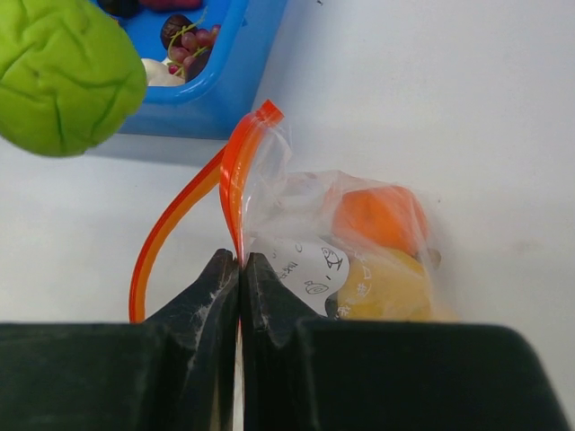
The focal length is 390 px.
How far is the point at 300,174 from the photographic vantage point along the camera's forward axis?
389 millimetres

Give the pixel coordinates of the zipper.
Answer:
[235,171]

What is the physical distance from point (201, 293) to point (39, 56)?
0.320 feet

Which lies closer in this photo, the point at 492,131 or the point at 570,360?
the point at 570,360

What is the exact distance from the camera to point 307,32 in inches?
18.69

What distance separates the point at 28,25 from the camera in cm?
12.0

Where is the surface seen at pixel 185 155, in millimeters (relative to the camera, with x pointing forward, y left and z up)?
(461, 124, 73)

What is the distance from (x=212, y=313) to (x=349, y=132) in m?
0.350

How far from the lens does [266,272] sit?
11.9 centimetres

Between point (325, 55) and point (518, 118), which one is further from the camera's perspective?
point (325, 55)

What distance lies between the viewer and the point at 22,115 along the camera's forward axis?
0.127 meters

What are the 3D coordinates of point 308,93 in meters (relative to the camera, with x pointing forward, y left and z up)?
(0.441, -0.023, 0.137)

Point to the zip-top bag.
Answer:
(300,202)

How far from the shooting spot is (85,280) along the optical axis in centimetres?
43.7

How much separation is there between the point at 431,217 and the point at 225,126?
0.745 ft

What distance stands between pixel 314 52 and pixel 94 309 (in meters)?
0.392

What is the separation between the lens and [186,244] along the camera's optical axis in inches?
16.34

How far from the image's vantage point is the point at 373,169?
38.6cm

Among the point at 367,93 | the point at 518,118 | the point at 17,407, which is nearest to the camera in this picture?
the point at 17,407
